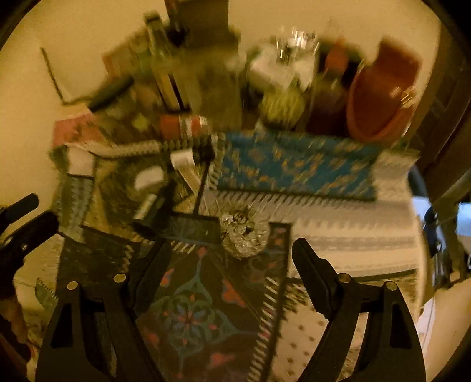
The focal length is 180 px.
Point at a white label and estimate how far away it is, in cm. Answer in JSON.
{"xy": [182, 158], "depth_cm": 26.1}
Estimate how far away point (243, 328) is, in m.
0.16
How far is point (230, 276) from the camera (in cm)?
19.5
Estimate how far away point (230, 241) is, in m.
0.18
